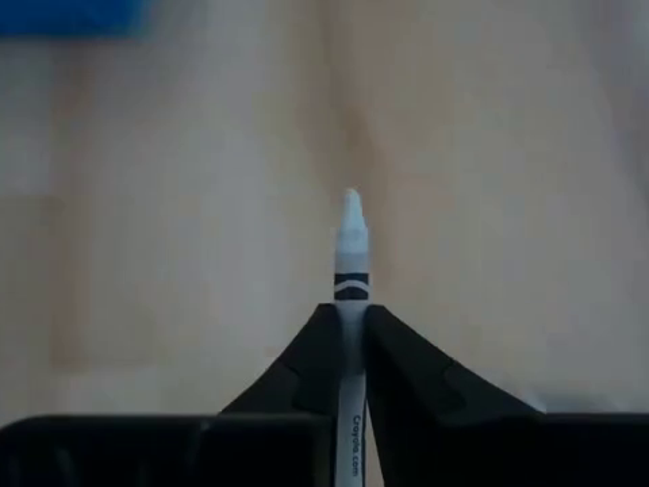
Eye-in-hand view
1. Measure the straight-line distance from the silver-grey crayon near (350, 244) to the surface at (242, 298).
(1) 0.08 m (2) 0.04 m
(1)
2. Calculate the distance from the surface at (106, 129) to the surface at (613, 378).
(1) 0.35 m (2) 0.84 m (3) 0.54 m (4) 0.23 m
(4)
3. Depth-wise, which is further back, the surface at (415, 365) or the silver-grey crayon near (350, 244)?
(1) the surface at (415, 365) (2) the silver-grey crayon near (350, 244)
(2)
